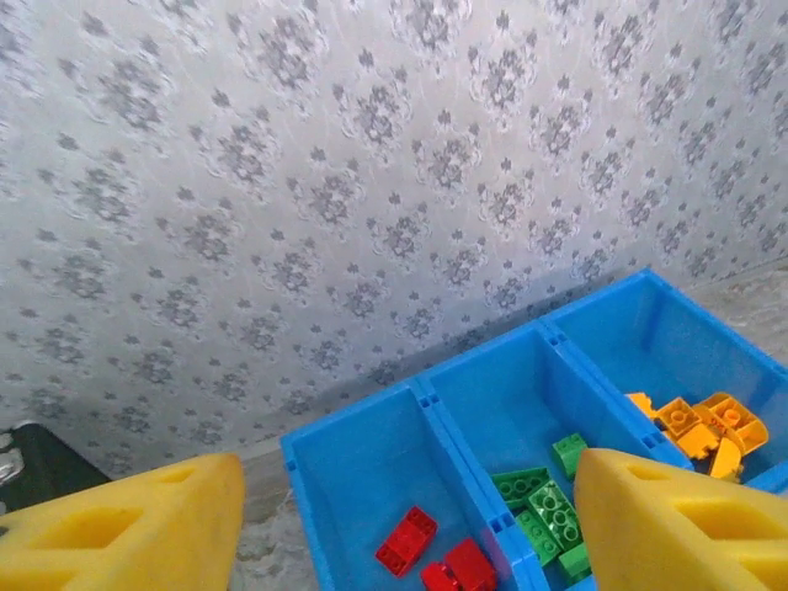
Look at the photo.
Is the red lego @ (409, 541) too wide to fit between gripper fingers opened all the way to 60 millimeters?
Answer:
No
For the bright blue plastic three-compartment bin @ (349, 450) to reach the red lego @ (409, 541), which vertical direction in the image does it need to move?
Answer:
down
